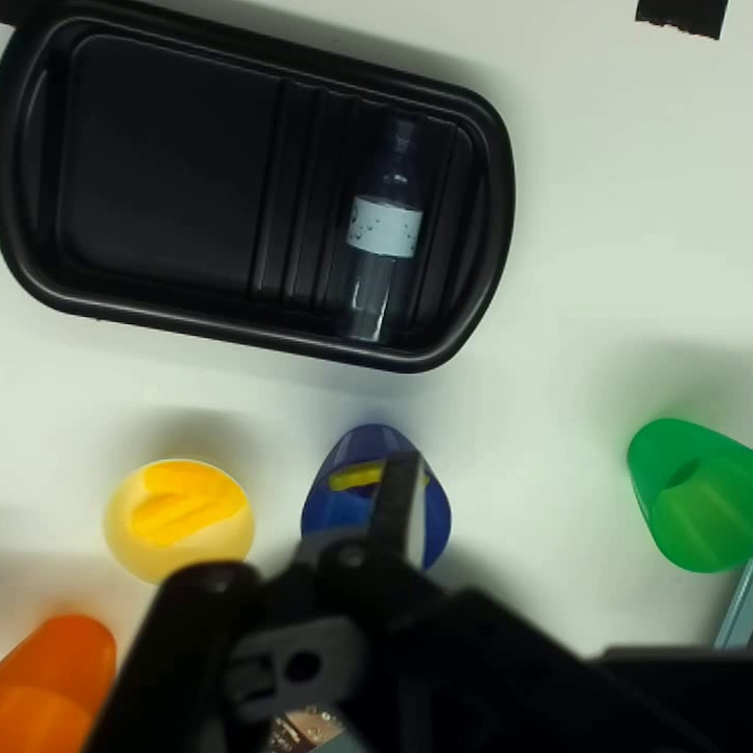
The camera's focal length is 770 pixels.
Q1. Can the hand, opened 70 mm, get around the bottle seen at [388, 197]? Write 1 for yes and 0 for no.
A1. 1

